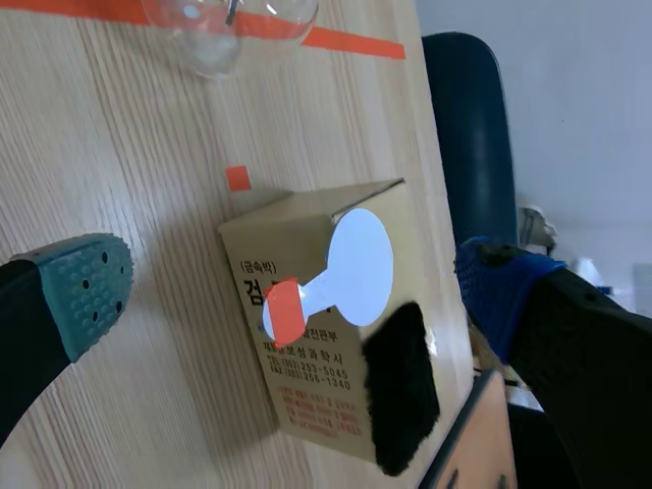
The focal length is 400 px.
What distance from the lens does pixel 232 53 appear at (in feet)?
0.972

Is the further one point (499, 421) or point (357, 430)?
point (499, 421)

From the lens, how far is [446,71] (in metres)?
0.591

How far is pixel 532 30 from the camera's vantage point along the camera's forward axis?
1.164 m

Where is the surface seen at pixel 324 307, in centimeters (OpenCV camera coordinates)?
(-0.4, 3.4, 20.7)

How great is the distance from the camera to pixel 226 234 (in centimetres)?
27.6

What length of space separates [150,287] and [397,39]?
0.430 metres

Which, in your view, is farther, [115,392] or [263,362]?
[263,362]

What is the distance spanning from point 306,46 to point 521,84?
1290 mm

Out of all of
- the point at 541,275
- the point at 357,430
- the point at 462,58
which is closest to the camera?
the point at 541,275

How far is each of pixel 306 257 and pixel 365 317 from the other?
50 millimetres

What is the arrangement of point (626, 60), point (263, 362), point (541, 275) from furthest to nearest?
1. point (626, 60)
2. point (263, 362)
3. point (541, 275)

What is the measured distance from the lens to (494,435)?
2.471ft

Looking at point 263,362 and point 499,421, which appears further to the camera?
point 499,421

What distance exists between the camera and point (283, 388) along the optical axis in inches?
11.69

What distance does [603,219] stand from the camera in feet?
7.187

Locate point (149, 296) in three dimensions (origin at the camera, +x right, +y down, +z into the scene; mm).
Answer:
(-112, 34, 243)

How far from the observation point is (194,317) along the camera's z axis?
10.49 inches

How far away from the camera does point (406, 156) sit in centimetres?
50.9

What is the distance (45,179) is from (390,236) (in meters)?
0.197

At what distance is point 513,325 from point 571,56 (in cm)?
147.4

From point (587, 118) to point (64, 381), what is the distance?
178.4cm

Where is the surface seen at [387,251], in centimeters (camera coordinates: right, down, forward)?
(3.6, 0.6, 25.7)
